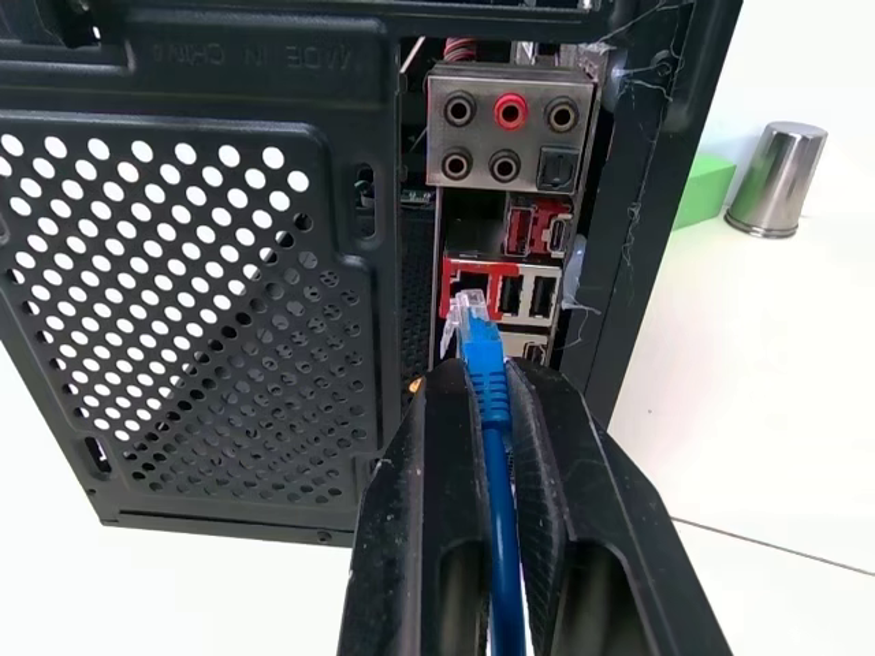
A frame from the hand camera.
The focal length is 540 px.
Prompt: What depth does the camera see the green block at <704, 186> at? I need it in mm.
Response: Depth: 456 millimeters.

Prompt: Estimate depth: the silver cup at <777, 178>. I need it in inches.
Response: Approximately 17.2 inches.

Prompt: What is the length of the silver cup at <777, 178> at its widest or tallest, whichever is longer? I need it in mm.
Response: Maybe 93 millimeters.

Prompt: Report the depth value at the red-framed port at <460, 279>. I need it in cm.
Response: It's about 14.3 centimeters away.

